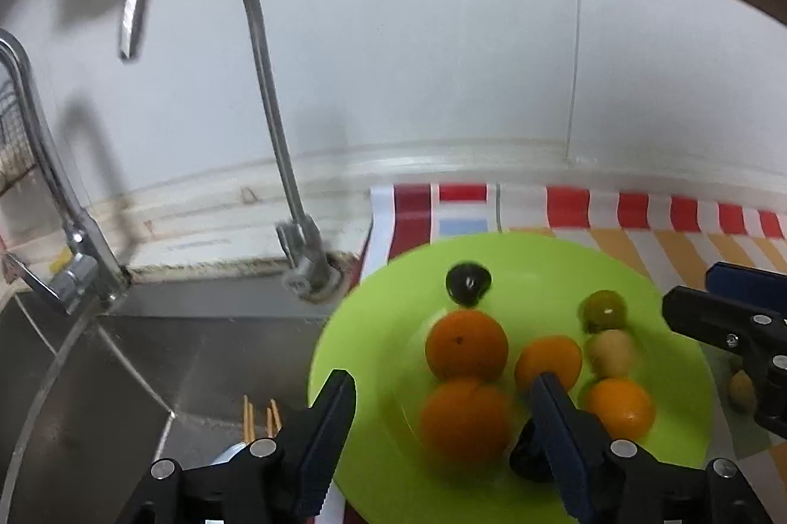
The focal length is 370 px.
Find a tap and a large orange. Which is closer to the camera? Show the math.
Tap: at (313, 276), depth ≈ 25.2 cm
Large orange: at (465, 343), depth ≈ 17.0 cm
Comparison: 17.0 < 25.2
Closer to the camera: large orange
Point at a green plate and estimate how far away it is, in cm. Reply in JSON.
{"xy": [492, 523], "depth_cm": 12.7}
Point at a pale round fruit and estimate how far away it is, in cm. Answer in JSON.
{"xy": [611, 351], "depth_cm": 17.4}
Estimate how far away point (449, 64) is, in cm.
25.6
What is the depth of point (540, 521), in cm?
12.6
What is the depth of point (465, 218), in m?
0.313
